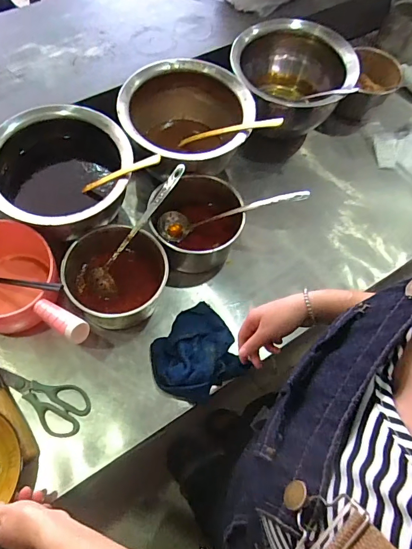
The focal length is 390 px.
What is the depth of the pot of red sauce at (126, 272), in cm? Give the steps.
Edges: (59, 274), (168, 274)
True size ≈ 19.2 cm
Size in pixels = 168 - 59 = 109 px
Distance from the camera = focal length × true size / size in pixels = 390 × 19.2 / 109 = 68.7 cm
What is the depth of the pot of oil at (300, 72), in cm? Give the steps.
Edges: (231, 71), (360, 71)
True size ≈ 27.8 cm
Size in pixels = 360 - 231 = 129 px
Distance from the camera = focal length × true size / size in pixels = 390 × 27.8 / 129 = 84.0 cm
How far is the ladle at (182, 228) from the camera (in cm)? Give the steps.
Edges: (159, 220), (308, 196)
True size ≈ 27.4 cm
Size in pixels = √((308 - 159)² + (220 - 196)²) = 151 px
Distance from the camera = focal length × true size / size in pixels = 390 × 27.4 / 151 = 70.8 cm
